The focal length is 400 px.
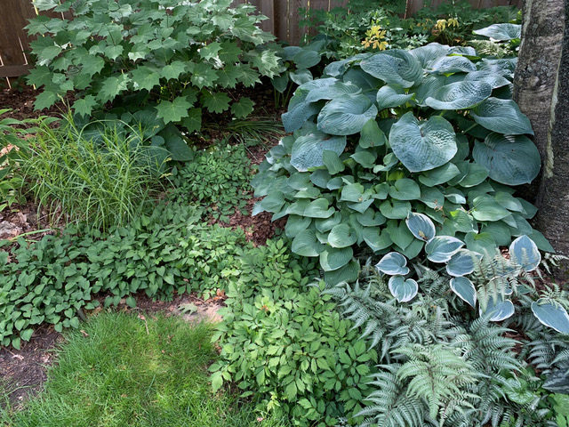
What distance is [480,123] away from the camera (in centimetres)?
220

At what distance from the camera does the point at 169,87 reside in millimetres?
3170

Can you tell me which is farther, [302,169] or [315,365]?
[302,169]

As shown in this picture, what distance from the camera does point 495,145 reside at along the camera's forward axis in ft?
7.52

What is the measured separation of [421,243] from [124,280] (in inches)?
68.0

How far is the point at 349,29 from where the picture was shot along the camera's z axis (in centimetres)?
355

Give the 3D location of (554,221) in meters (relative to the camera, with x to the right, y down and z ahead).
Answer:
(1.44, 0.05, 2.11)

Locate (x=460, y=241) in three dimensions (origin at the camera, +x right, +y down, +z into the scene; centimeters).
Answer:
(88, 14, 198)

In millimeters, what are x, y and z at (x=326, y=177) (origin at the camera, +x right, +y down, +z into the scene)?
(259, -221, 2428)

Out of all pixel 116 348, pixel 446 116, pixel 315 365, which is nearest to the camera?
pixel 315 365

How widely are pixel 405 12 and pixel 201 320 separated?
380 cm

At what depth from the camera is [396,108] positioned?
2557 mm

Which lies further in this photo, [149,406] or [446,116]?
[446,116]

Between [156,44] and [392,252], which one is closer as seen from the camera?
[392,252]

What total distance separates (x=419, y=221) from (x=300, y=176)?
78 centimetres

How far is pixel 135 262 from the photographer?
237 centimetres

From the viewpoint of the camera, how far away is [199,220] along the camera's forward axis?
108 inches

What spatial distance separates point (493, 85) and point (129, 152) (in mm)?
2371

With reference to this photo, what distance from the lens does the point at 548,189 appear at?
6.92ft

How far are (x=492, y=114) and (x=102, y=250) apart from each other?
241 cm

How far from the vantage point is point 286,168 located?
104 inches

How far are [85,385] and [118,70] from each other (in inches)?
94.7

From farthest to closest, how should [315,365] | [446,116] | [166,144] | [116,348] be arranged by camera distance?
1. [166,144]
2. [446,116]
3. [116,348]
4. [315,365]
